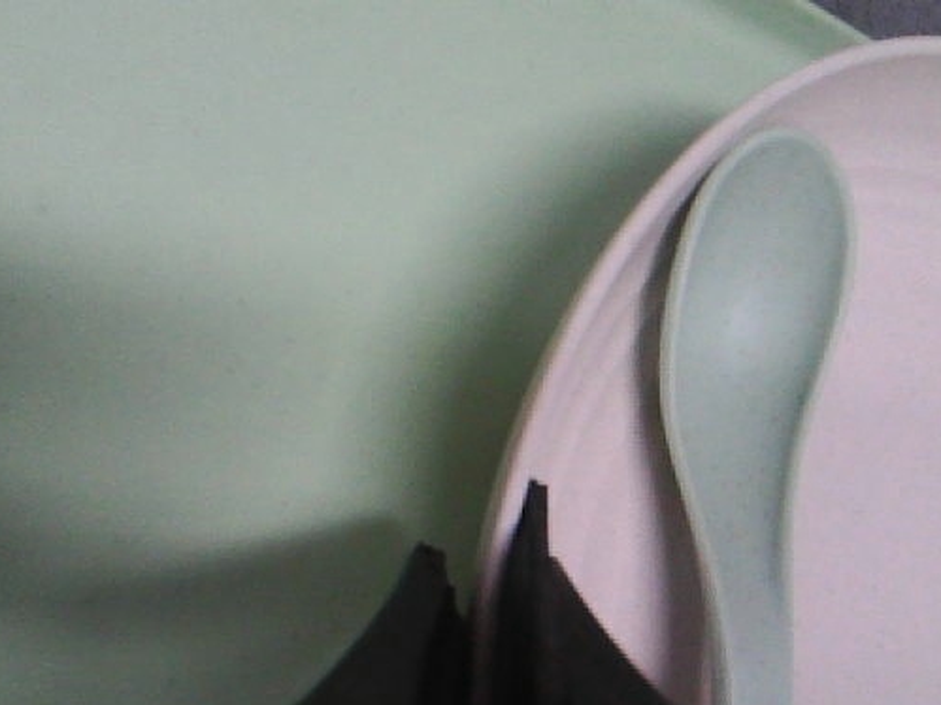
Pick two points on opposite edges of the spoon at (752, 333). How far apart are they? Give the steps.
Real size ≈ 9.3 cm
Endpoints: (712, 661), (777, 129)
Size in pixels = √((777 - 712)² + (661 - 129)²) = 536 px
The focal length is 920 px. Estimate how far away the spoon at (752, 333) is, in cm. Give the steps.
Depth = focal length × real size / size in pixels = 920 × 9.3 / 536 = 16.0 cm
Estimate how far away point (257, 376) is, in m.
0.138
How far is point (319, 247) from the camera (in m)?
0.148
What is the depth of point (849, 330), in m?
0.188
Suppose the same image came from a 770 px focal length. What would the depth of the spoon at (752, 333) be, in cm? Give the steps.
Depth = focal length × real size / size in pixels = 770 × 9.3 / 536 = 13.4 cm
